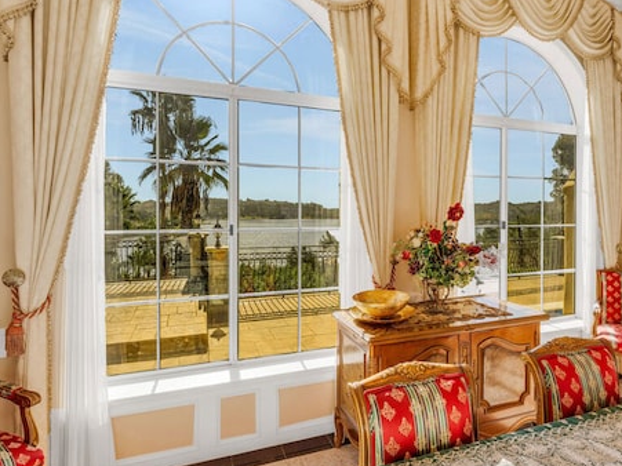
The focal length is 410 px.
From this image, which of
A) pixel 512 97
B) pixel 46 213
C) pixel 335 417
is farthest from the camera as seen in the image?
pixel 512 97

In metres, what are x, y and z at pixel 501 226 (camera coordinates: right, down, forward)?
(1.73, -0.06, 3.54)

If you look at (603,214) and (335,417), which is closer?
(335,417)

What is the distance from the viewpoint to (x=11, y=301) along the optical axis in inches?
91.0

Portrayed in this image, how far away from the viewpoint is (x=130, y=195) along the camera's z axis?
2.65 metres

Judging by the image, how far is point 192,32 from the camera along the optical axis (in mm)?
2749

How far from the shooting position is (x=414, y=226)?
118 inches

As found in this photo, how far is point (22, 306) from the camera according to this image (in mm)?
2234

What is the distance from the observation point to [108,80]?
2562 millimetres

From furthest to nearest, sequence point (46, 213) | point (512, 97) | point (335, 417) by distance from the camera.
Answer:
1. point (512, 97)
2. point (335, 417)
3. point (46, 213)

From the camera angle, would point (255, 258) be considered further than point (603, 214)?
No

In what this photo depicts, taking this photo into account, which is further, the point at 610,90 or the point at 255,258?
the point at 610,90

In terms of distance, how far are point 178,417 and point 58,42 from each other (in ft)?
7.26

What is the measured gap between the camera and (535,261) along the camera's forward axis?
3.73 meters

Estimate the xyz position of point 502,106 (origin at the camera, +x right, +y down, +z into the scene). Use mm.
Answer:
(1734, -1137, 3518)

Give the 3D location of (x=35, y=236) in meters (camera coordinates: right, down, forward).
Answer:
(-1.43, 0.02, 2.25)

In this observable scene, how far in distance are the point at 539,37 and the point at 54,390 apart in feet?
13.6

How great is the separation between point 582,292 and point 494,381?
6.85 feet

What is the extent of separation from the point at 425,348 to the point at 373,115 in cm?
155

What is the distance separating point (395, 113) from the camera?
2796mm

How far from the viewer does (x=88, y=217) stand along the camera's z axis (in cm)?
239

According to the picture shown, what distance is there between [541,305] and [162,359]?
337 centimetres

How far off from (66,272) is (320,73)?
2070 mm
